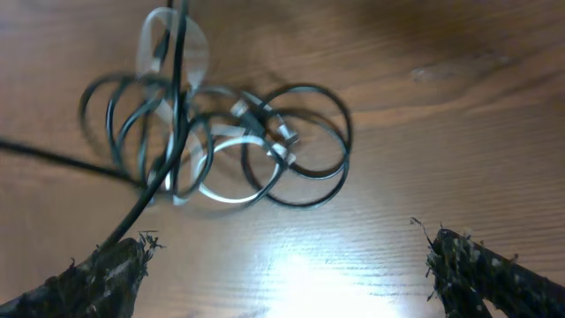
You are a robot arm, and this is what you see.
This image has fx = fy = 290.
Estimate how far the small plug at (x=285, y=133) lies from point (x=457, y=178) in the physical scene. I need it in cm.
17.2 centimetres
Judging from the image, how far is point (x=277, y=14) from point (x=327, y=129)? I need it in cm.
13.3 centimetres
I want the one farther from the camera, point (x=383, y=247) or point (x=117, y=158).
point (x=117, y=158)
